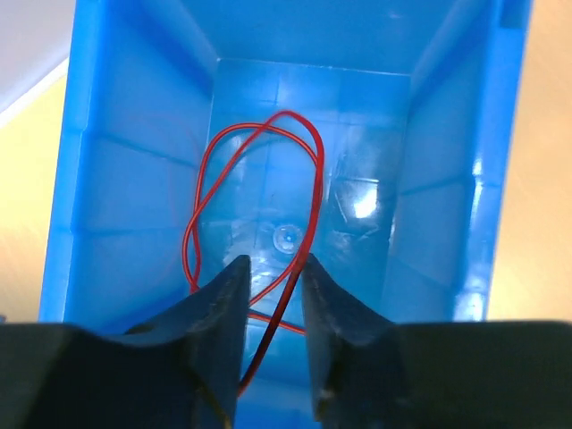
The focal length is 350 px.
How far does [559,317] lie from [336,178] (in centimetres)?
16.0

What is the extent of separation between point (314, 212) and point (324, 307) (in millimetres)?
138

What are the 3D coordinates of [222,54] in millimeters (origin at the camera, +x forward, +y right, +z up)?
(222, -42, 102)

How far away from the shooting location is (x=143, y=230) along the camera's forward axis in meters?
0.17

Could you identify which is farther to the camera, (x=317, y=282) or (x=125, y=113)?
(x=125, y=113)

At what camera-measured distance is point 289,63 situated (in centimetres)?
22.4

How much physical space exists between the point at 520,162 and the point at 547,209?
0.03m

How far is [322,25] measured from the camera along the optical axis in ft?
0.58

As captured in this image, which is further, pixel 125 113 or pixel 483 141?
pixel 125 113

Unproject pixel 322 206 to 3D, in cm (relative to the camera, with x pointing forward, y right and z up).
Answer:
(22.4, 2.2, 0.7)

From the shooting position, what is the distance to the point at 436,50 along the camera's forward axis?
0.17m

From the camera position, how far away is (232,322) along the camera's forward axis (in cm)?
9.8

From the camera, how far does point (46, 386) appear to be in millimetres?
31

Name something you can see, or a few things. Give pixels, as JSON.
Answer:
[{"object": "looped red cable", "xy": [255, 179]}]

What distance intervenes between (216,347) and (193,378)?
0.02 metres

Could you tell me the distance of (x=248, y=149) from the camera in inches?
9.01

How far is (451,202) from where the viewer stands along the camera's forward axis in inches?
5.33

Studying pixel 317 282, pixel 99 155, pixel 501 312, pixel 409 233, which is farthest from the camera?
pixel 501 312
